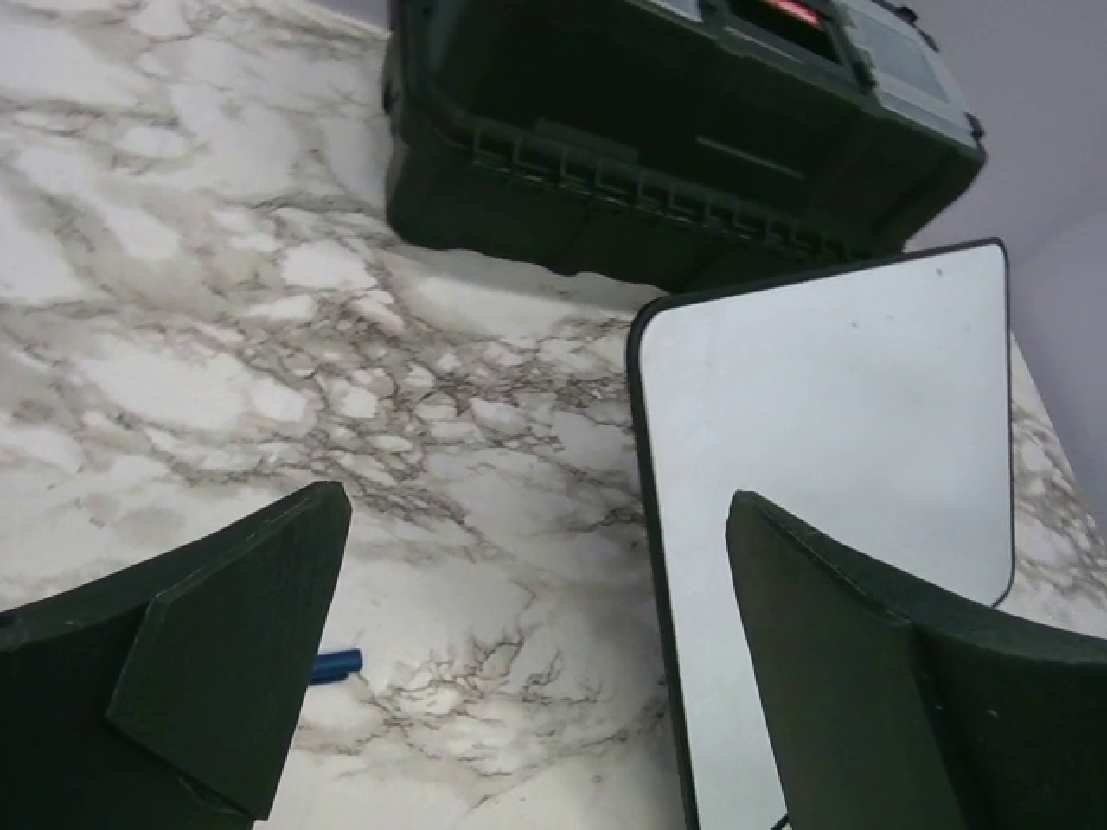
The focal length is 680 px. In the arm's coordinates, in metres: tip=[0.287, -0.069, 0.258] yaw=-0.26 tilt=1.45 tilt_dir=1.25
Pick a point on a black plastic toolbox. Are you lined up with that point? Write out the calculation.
Black plastic toolbox: at (678, 146)
Where the gripper would land if it went straight down: (330, 691)
Gap right in the picture ≈ 0.128 m
Gap up in the picture ≈ 0.302 m
Picture right, in the arm's axes = (cos(yaw), sin(yaw)) = (cos(-0.26), sin(-0.26)) = (0.966, -0.257)
Picture up, in the arm's axes = (-sin(yaw), cos(yaw)) = (0.257, 0.966)
Move = gap right × picture right + gap up × picture up = 0.128 × (0.966, -0.257) + 0.302 × (0.257, 0.966) = (0.201, 0.259) m
New position = tip + move = (0.287, -0.069) + (0.201, 0.259) = (0.488, 0.190) m
Distance to move = √(0.201² + 0.259²) = 0.328 m
Lined up (within 0.02 m)? 0.328 ≥ 0.02, so no
